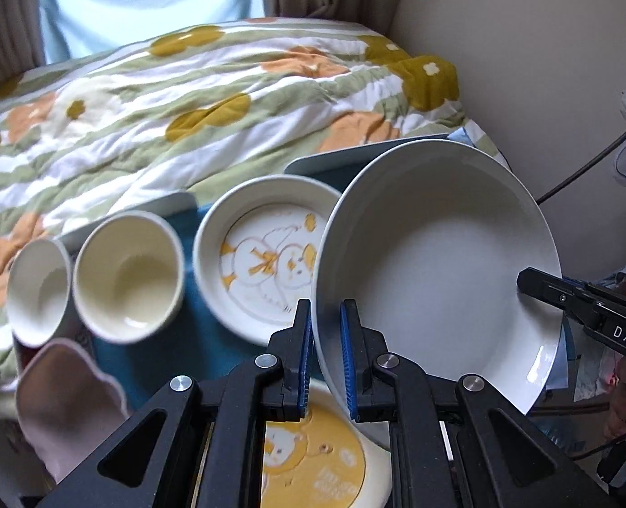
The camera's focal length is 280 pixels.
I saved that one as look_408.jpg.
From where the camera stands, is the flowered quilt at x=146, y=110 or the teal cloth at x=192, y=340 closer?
the teal cloth
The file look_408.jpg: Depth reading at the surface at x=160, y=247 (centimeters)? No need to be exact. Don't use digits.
twenty-two centimetres
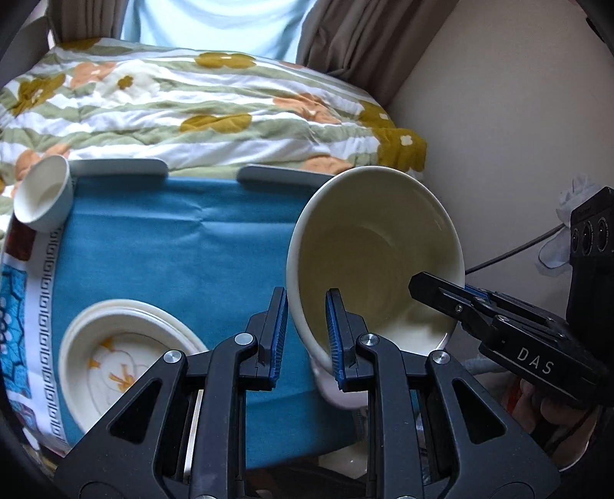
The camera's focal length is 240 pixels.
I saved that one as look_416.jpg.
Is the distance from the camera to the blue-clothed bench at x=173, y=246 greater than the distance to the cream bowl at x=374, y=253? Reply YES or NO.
YES
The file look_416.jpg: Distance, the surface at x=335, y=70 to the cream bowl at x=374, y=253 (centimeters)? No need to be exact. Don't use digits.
one hundred thirty centimetres
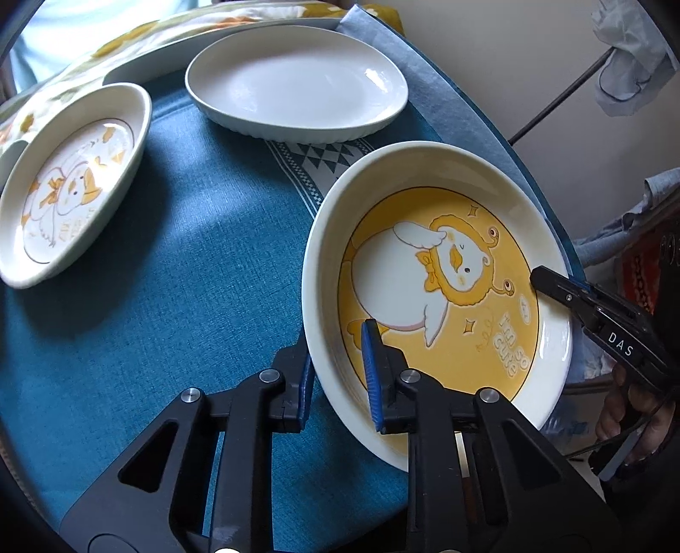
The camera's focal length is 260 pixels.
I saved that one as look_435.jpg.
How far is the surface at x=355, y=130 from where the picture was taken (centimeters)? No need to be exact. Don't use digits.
fifteen centimetres
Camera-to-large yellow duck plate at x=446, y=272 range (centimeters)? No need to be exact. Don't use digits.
fifteen centimetres
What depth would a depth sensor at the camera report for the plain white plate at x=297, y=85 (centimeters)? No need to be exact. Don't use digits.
nineteen centimetres
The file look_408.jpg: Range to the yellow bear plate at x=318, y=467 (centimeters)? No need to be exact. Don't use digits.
twenty-one centimetres
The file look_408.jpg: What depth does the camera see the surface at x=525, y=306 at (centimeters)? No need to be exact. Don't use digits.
fourteen centimetres
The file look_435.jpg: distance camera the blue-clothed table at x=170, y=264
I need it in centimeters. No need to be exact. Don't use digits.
twelve centimetres
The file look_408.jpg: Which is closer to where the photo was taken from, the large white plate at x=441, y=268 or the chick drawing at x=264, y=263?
the large white plate
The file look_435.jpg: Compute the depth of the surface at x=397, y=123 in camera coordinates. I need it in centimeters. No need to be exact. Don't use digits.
nineteen centimetres
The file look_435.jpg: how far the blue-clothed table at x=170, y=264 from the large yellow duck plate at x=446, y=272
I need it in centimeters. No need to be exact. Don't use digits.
sixteen centimetres
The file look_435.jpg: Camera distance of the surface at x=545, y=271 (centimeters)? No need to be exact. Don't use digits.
fifteen centimetres
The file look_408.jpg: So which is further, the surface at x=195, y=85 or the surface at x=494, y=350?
the surface at x=195, y=85
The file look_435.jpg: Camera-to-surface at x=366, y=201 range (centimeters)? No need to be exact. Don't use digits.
fourteen centimetres
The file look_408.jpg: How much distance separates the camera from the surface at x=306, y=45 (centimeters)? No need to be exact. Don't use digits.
seventy-two centimetres
